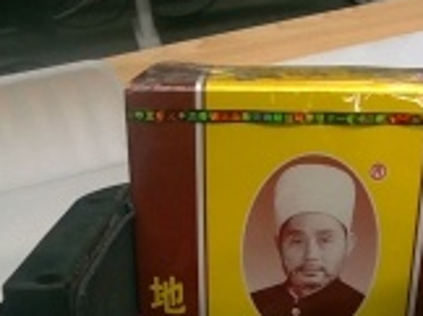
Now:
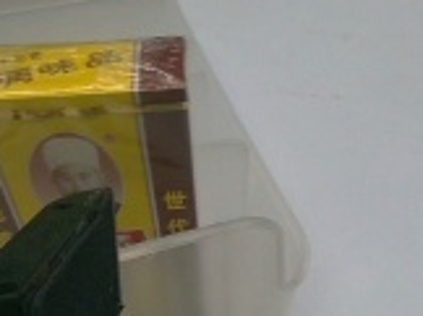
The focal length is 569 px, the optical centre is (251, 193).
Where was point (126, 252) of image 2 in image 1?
out of view
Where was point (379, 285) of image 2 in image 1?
out of view
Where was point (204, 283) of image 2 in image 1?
out of view
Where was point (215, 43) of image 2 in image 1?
hidden
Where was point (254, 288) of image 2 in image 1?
out of view
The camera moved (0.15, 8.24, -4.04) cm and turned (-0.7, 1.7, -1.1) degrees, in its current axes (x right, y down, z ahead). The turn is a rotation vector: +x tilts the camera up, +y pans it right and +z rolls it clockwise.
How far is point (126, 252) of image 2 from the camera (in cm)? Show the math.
Match in image 1: out of view, so can't triangulate
Estimated depth ≈ 13.8 cm
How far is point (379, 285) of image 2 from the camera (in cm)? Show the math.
Match in image 1: out of view, so can't triangulate
Estimated depth ≈ 24.2 cm
